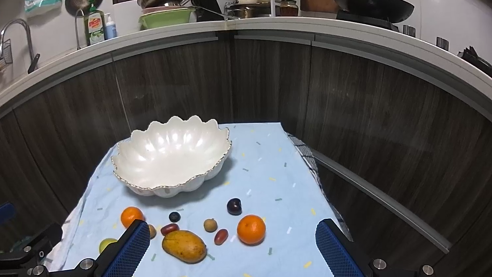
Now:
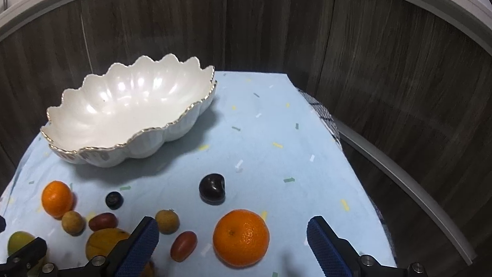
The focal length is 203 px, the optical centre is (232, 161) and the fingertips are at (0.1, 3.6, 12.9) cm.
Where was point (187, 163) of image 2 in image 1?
[217, 193]
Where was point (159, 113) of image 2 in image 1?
[192, 161]
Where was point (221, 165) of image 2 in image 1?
[238, 193]
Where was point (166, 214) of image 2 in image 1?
[210, 221]
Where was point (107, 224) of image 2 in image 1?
[173, 230]
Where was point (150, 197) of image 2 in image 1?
[198, 213]
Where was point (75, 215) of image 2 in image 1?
[151, 226]
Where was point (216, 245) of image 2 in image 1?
[239, 232]
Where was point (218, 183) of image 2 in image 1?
[237, 203]
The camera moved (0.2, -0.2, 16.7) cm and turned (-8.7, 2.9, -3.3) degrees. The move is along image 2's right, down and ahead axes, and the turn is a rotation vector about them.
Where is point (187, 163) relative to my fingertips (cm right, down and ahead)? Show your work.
Same point in image 1: (217, 193)
Lens distortion: small
Corrected for the turn = (217, 193) rotated by (8.7, -2.9, 3.3) degrees = (206, 161)
Parallax in x = 206 − 187 = 19 px
Pixels from centre = 206 − 232 = -26 px
Depth = (focal length × move right − pixels from centre × move ahead) ÷ parallax = (203 × 0.2 − (-26) × 16.7) ÷ 19 = (40.6 − (-434.2)) ÷ 19 = 474.8 ÷ 19 = 25.0 cm
Right of the camera ≈ -5.7 cm
Down from the camera ≈ 0.2 cm
Offset = (right, down, depth) − fingertips = (-5.7, 0.2, 25.0) − (0.1, 3.6, 12.9) = (-5.8, -3.4, 12.1) cm
Between the fingers? no
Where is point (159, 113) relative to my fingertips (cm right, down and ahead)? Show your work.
Same point in image 1: (192, 161)
Lens distortion: too large to triangulate
Estimated depth ≈ 31.3 cm
Right of the camera ≈ -12.1 cm
Down from the camera ≈ -7.9 cm
Offset = (right, down, depth) − fingertips = (-12.1, -7.9, 31.3) − (0.1, 3.6, 12.9) = (-12.2, -11.5, 18.4) cm
Between the fingers? no
